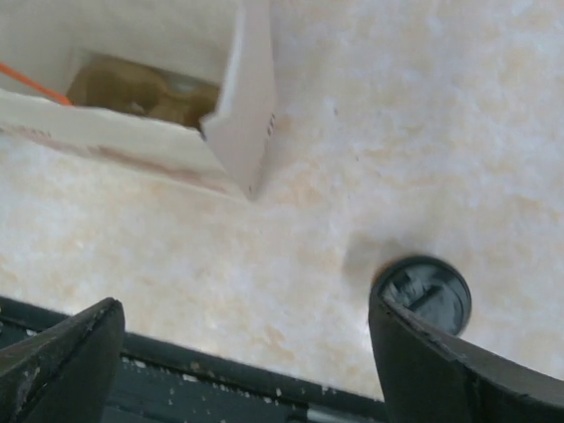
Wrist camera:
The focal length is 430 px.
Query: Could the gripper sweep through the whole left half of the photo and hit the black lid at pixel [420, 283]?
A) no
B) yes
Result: A
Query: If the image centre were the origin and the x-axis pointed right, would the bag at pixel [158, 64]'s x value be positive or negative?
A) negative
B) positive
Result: A
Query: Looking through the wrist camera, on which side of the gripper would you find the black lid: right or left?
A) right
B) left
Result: A
